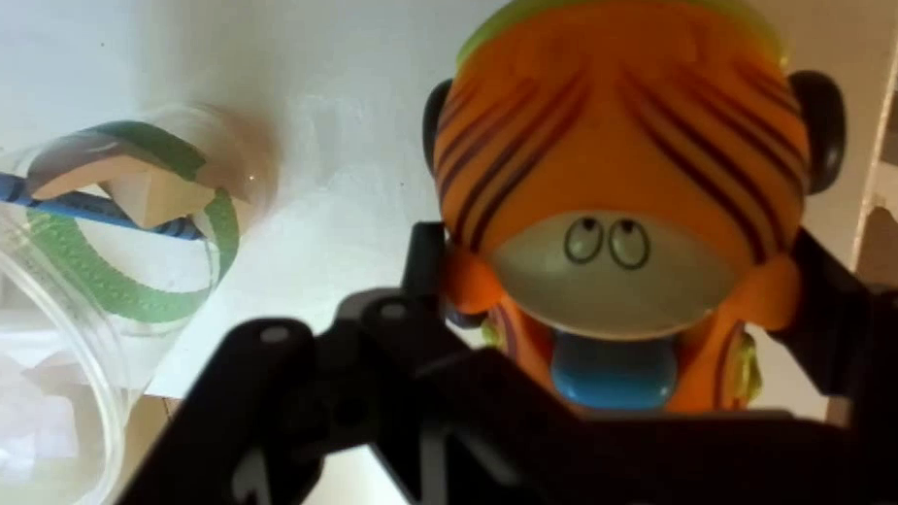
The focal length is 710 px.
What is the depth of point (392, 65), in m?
0.220
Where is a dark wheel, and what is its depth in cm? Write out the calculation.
Location: (822, 131)
Edges: (813, 71), (832, 185)
Size in pixels = sqrt((832 - 813)**2 + (185 - 71)**2) = 116 px
Actual size ~ 2.6 cm
Depth = focal length * actual size / size in pixels = 710 * 2.6 / 116 = 15.9 cm
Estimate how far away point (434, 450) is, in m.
0.101
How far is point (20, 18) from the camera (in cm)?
24.6
